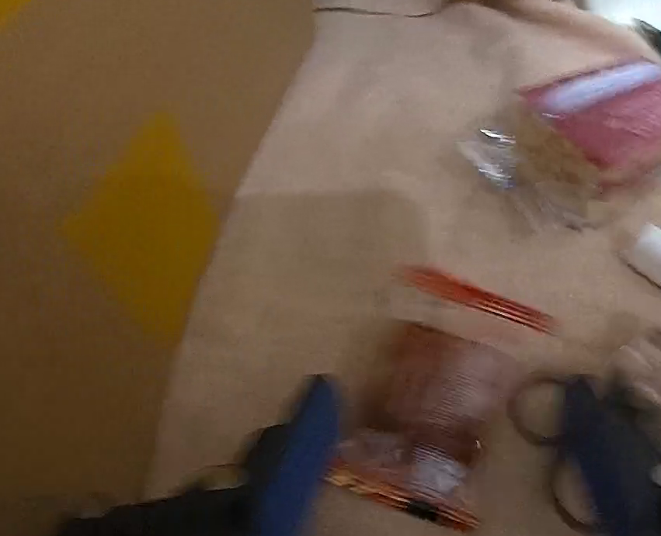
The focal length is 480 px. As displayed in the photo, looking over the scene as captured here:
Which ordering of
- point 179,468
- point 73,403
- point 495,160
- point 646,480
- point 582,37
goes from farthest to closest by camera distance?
point 582,37, point 495,160, point 179,468, point 73,403, point 646,480

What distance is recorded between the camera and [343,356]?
0.140 m

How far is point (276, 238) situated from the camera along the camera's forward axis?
16.8 cm

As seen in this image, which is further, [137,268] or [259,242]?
[259,242]

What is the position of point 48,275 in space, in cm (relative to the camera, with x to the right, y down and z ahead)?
(-6.4, 0.2, 9.4)

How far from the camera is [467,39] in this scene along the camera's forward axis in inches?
8.44

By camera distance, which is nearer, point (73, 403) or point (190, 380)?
point (73, 403)

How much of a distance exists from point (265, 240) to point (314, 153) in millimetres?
43

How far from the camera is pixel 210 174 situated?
0.160 metres

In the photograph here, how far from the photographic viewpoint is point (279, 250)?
0.165 metres

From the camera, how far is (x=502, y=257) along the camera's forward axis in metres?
0.148

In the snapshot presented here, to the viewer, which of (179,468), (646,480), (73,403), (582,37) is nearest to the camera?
(646,480)

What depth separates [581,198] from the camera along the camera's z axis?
135 mm

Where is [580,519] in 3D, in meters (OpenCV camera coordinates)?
(0.061, 0.068, 0.101)

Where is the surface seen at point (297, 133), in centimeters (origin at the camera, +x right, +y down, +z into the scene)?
(-1.5, -5.5, 19.5)

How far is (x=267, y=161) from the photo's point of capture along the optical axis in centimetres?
18.9

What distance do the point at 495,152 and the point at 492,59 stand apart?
72 millimetres

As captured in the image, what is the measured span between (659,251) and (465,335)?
0.233 feet

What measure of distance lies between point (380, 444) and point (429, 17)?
217mm

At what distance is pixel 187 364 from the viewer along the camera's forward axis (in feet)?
0.487

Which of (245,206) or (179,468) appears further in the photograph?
(245,206)

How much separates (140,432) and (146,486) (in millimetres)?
18

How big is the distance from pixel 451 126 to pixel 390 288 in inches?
3.05
